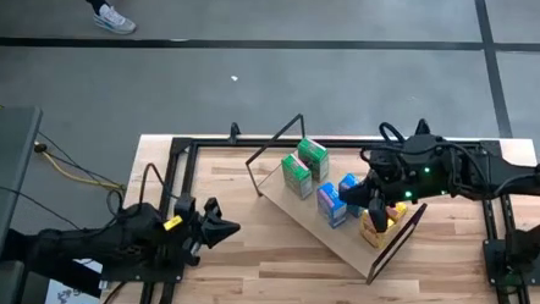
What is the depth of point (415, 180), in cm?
67.0
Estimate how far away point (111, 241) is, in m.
0.853
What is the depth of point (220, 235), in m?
0.845
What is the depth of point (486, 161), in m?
0.647
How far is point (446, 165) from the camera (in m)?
0.620
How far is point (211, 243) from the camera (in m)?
0.849
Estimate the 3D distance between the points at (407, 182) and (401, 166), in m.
0.038
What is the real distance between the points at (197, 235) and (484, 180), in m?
0.572
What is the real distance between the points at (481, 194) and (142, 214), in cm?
64.1
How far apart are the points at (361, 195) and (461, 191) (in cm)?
18.2
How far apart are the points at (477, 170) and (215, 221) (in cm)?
54.3
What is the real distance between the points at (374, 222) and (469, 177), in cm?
17.3
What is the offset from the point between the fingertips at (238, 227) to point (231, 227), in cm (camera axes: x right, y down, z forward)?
-1.4, 0.0, -0.8
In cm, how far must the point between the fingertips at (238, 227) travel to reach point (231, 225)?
1.7
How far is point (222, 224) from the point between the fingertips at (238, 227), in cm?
3.6
